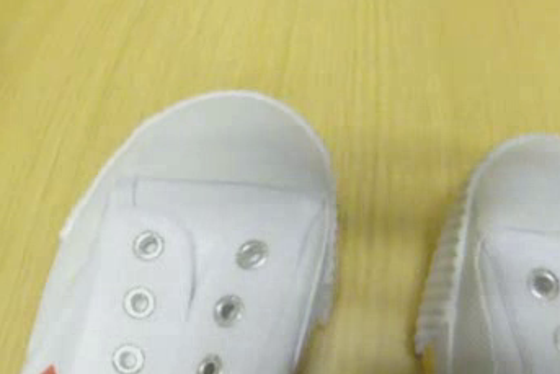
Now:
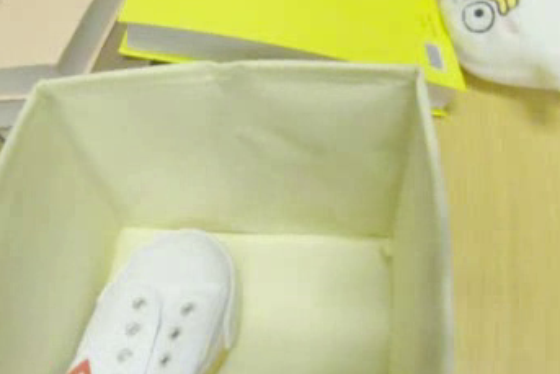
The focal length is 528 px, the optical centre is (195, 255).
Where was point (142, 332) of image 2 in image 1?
[150, 367]
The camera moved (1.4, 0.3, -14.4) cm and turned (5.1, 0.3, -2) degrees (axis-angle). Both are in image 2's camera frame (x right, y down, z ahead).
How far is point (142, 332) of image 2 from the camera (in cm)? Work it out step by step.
Same point in image 1: (150, 367)
Lens distortion: too large to triangulate
Depth ~ 29.9 cm
